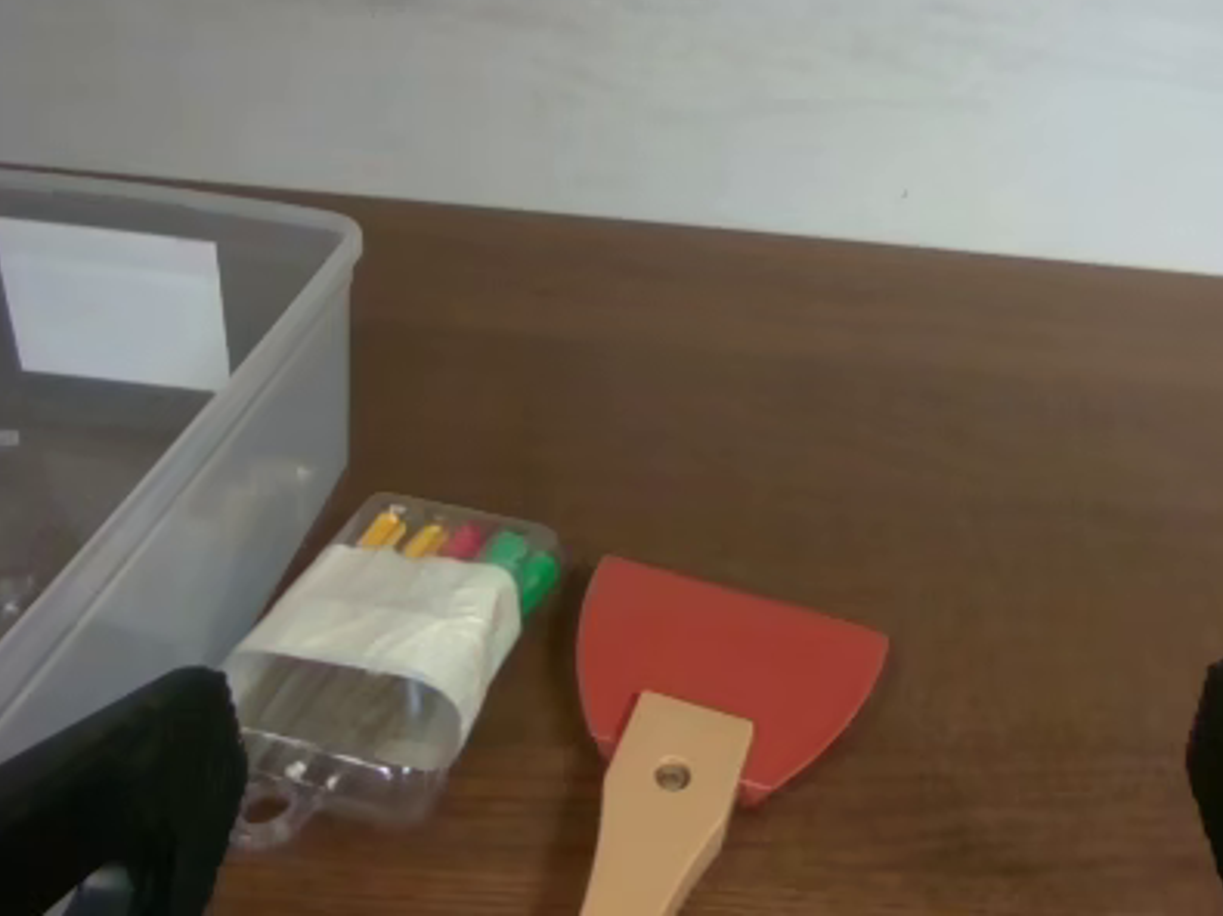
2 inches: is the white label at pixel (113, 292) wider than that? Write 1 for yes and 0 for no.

1

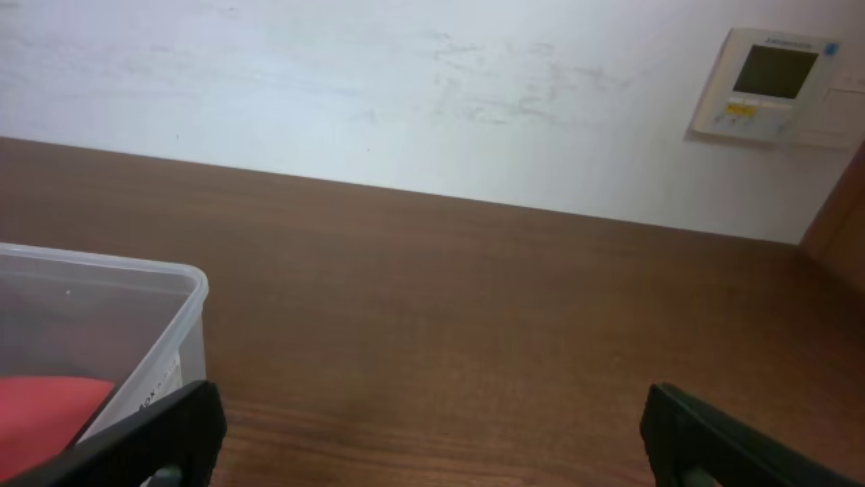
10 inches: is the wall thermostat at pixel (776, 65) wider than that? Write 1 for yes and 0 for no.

0

